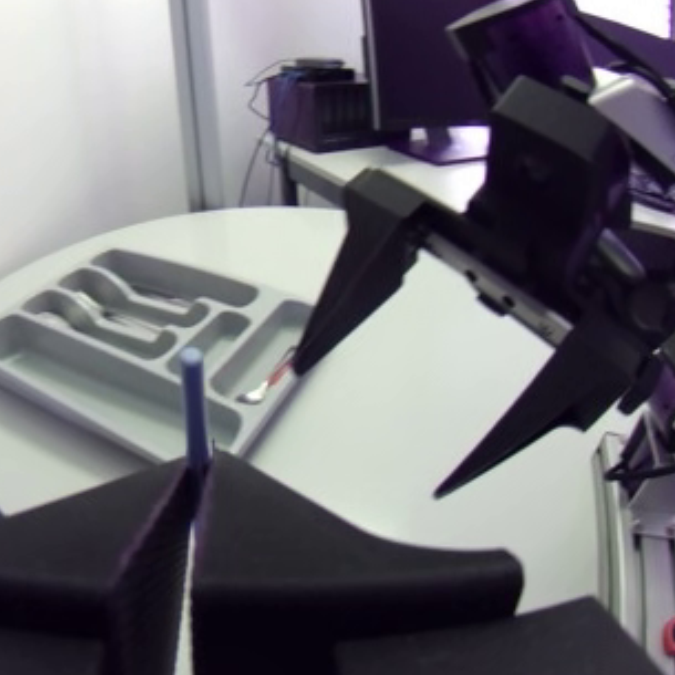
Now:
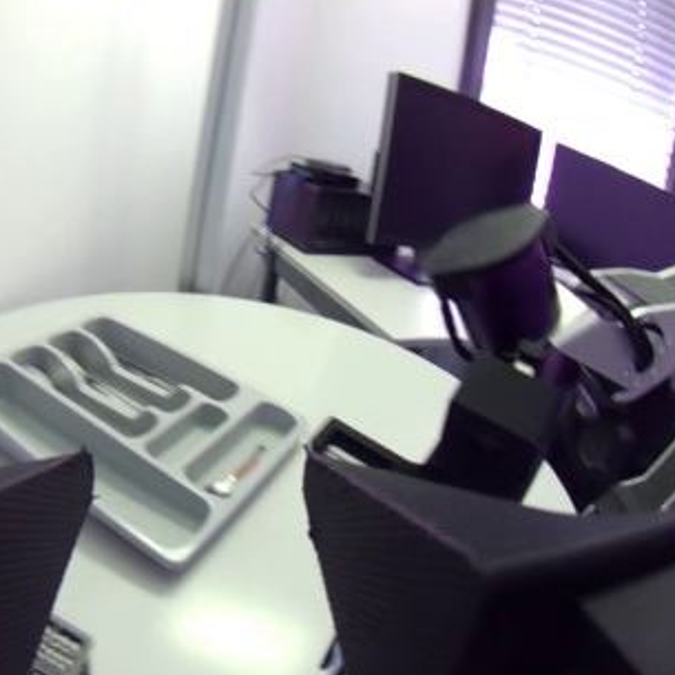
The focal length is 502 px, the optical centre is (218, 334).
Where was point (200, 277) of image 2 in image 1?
[209, 195]
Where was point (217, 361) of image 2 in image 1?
[235, 269]
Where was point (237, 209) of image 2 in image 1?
[235, 122]
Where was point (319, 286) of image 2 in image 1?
[335, 182]
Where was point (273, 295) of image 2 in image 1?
[293, 201]
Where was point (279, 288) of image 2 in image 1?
[300, 194]
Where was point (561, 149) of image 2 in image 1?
hidden
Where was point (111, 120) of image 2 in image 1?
[84, 60]
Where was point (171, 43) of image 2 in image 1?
out of view
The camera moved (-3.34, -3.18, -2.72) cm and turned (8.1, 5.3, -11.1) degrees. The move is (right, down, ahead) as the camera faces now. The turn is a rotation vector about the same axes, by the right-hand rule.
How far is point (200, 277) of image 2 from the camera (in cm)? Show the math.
Same point in image 1: (209, 195)
Lens distortion: small
Corrected for the turn = (209, 195) rotated by (-8.1, -5.3, 11.1) degrees = (183, 265)
Parallax in x = 183 − 200 = -17 px
Pixels from centre = 183 − 218 = -35 px
Depth = (focal length × move right − pixels from centre × move ahead) ÷ parallax = (502 × (-3.34) − (-35) × (-2.72)) ÷ (-17) = (-1676.68 − 95.2) ÷ (-17) = -1771.88 ÷ (-17) = 104.2 cm
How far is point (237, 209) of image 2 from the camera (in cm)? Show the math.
Same point in image 1: (235, 122)
Lens distortion: too large to triangulate
Depth ≈ 153.9 cm
